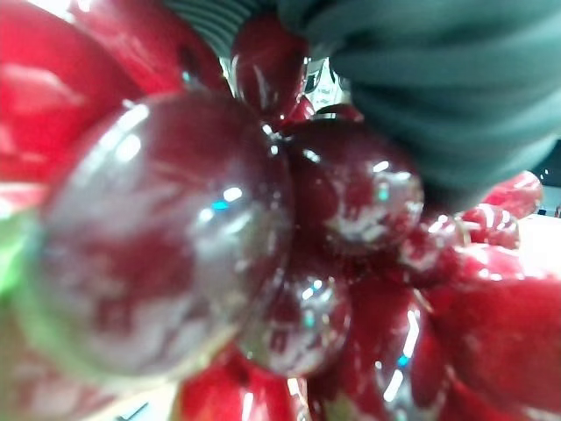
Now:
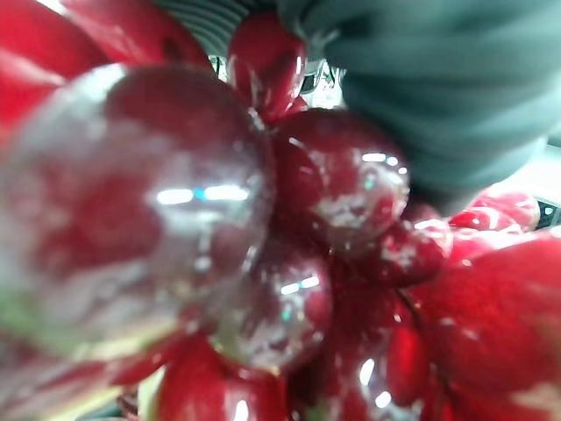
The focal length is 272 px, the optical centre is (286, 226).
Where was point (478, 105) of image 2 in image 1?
moved
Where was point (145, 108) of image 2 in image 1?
moved
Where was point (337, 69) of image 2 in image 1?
on the gripper
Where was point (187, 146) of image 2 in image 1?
moved
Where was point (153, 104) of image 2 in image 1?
moved
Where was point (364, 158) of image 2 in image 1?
moved
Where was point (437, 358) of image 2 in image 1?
on the gripper
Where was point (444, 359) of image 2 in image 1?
on the gripper
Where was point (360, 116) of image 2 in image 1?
on the gripper
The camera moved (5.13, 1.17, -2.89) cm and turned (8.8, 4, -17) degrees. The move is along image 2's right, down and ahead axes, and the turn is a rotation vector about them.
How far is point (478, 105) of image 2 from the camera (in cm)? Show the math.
Match in image 1: it moved, so can't triangulate
Depth by eye: about 5.0 cm
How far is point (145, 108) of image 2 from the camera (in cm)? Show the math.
Match in image 1: it moved, so can't triangulate
Depth by eye: about 4.3 cm
